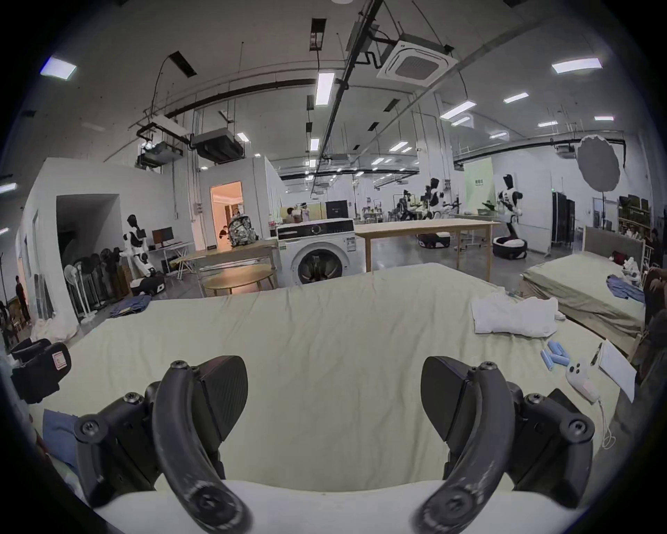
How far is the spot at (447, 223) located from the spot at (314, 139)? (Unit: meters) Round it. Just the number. 6.10
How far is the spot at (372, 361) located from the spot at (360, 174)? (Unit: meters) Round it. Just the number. 8.31
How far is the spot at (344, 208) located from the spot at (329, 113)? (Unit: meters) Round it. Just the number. 4.20
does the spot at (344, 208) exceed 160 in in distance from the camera Yep
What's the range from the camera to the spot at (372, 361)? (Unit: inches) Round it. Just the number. 17
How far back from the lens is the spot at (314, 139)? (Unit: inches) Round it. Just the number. 234
